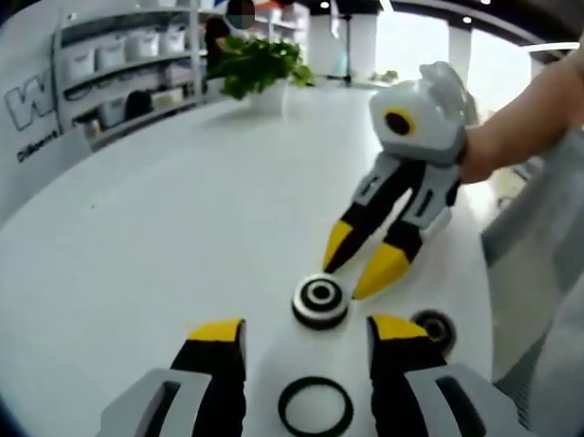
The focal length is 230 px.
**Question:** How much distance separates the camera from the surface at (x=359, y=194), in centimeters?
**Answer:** About 20.4 centimeters.

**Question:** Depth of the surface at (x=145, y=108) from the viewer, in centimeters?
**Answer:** About 162.2 centimeters.

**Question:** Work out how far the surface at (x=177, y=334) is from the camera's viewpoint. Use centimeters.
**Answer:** About 15.2 centimeters.

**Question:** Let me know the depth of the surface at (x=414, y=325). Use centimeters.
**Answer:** About 8.4 centimeters.

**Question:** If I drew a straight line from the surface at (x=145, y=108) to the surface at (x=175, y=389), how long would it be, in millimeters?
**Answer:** About 2306 millimeters.

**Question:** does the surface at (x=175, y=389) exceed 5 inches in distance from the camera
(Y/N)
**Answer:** N.

